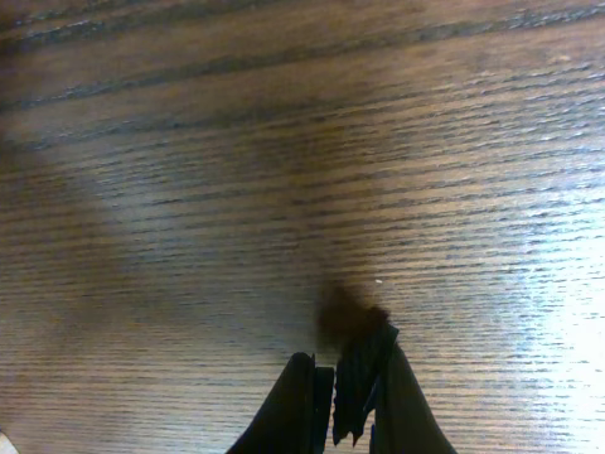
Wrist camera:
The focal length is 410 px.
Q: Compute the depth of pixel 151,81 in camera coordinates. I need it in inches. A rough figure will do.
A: About 3 in.
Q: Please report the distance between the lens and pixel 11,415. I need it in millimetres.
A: About 144 mm.
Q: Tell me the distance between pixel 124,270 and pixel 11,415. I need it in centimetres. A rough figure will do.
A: About 8 cm.
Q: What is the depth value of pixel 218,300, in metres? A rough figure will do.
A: About 0.10 m.
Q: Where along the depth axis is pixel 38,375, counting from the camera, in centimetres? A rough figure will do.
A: About 13 cm.
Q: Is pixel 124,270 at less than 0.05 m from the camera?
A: Nope.
